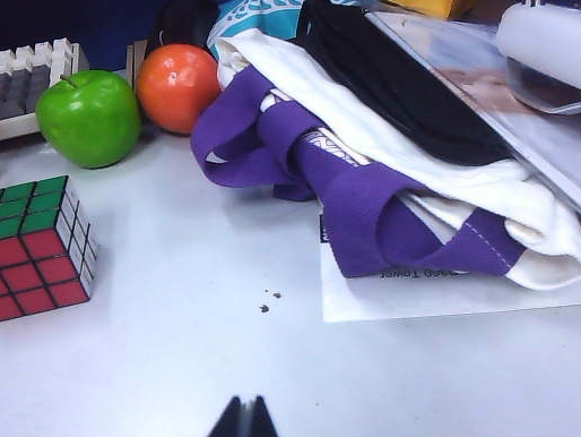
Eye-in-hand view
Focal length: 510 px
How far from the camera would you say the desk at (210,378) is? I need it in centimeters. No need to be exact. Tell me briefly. Roughly 26 centimetres from the viewpoint.
